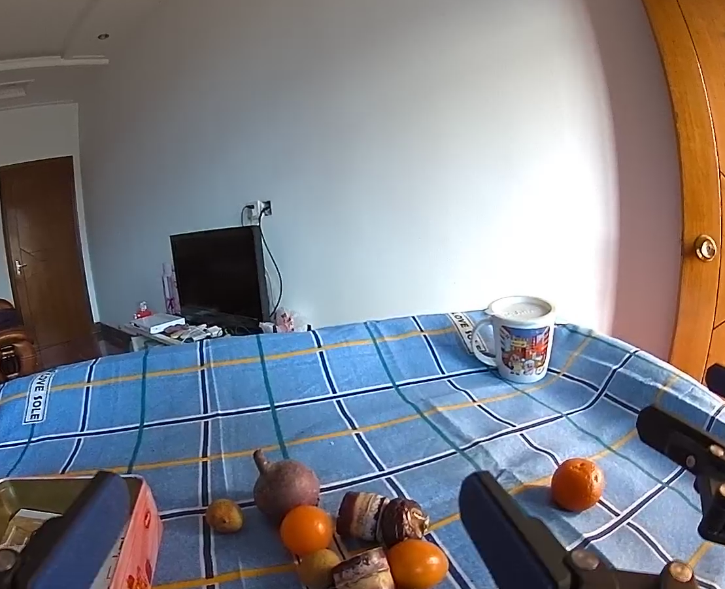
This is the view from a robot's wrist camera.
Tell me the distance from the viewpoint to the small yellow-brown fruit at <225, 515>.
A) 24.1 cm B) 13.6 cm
A)
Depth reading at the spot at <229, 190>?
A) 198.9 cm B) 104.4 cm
A)
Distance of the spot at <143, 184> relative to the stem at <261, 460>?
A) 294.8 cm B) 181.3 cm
A)
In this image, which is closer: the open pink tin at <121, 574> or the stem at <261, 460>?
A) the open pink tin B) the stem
A)
